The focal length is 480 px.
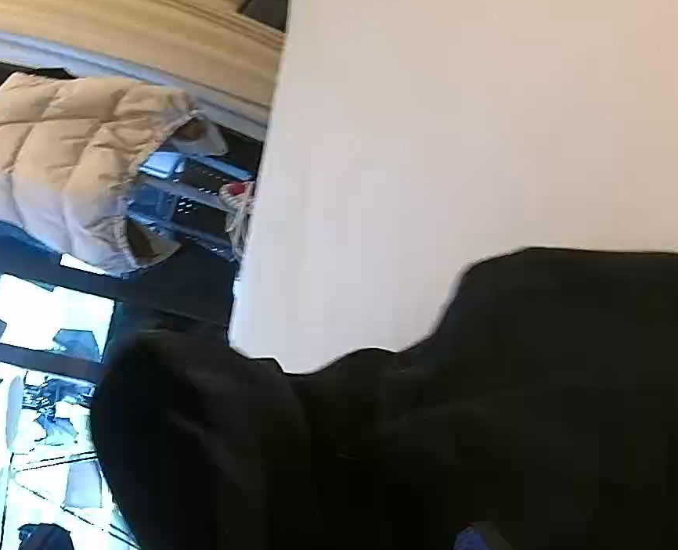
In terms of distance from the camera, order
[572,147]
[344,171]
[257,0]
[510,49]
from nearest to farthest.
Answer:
[572,147] → [510,49] → [344,171] → [257,0]

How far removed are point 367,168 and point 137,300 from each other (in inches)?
46.18

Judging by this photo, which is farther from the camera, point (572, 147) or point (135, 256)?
point (135, 256)

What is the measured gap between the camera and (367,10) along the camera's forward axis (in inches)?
21.50

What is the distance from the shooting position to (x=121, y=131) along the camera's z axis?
105.5cm

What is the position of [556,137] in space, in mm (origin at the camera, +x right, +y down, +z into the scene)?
(123, -83, 248)

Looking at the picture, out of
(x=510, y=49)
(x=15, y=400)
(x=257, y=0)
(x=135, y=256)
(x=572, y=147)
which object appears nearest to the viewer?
(x=572, y=147)

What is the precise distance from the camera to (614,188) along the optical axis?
8.15 inches

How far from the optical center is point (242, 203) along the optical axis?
1298 mm

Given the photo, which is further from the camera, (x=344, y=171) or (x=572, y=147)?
(x=344, y=171)

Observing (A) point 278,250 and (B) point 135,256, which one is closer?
(A) point 278,250

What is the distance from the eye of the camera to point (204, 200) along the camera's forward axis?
4.240ft

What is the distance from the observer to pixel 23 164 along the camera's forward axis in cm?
95.0

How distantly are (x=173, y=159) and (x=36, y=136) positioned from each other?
40.0 cm

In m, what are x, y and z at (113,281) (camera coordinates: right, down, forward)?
(-0.685, -0.002, 1.371)

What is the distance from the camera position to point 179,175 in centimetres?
128.8

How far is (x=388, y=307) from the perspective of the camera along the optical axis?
32.1cm

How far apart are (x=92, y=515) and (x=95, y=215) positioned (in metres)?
2.108

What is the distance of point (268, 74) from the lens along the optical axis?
5.368 feet

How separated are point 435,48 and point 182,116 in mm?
854

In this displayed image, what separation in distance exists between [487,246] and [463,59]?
0.178 meters

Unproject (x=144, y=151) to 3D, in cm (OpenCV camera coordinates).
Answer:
(-44.9, -31.7, 107.7)

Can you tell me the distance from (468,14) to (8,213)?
3.786 feet
